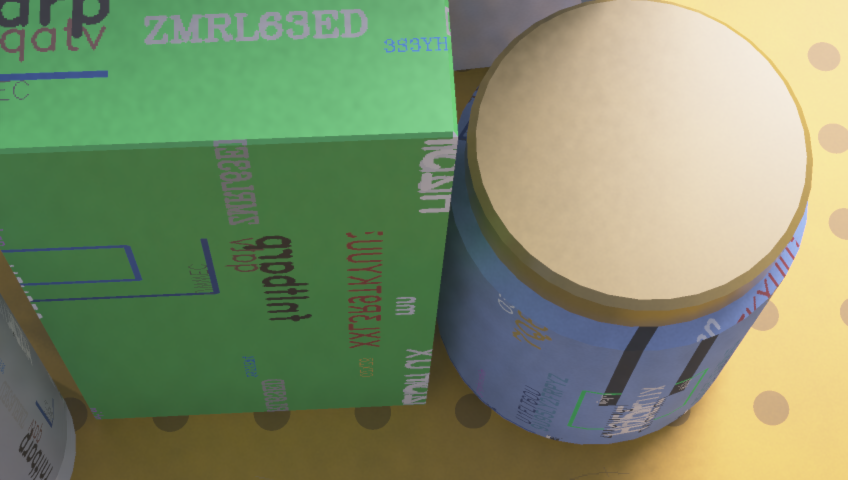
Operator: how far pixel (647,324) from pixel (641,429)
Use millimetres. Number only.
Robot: 84
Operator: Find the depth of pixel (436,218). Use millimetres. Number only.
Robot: 336
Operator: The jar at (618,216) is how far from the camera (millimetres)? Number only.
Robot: 369
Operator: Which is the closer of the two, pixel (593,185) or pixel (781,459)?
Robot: pixel (593,185)
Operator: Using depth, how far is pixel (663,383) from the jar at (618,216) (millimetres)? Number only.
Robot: 58
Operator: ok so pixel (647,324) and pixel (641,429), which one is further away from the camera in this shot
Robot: pixel (641,429)
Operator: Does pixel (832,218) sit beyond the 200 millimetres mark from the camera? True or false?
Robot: True
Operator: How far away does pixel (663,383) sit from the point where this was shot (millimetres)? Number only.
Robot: 406
